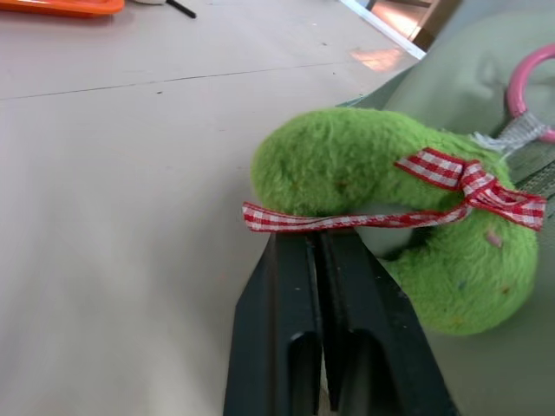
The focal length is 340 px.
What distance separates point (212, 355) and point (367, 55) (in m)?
0.51

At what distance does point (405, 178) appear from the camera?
0.08m

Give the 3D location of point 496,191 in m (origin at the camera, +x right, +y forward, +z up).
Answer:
(0.051, 0.079, 0.003)

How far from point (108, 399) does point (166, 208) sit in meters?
0.10

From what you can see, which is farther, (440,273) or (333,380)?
(440,273)

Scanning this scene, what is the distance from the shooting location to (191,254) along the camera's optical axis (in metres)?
0.18

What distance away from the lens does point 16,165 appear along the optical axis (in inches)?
6.82

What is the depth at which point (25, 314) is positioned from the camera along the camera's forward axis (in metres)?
0.13

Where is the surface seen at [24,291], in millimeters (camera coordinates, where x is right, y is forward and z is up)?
(-104, 139, -35)

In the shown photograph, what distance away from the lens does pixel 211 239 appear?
192 mm

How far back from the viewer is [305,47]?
443mm

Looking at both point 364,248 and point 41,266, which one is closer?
point 364,248

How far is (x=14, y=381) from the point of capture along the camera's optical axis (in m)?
0.12

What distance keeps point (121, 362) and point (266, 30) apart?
405mm

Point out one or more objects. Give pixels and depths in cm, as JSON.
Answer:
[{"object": "green plush keychain", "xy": [390, 207], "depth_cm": 8.5}]

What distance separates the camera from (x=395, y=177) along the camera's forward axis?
0.08 m

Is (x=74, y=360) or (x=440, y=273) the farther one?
(x=74, y=360)

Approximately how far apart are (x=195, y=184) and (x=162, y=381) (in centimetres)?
11.5
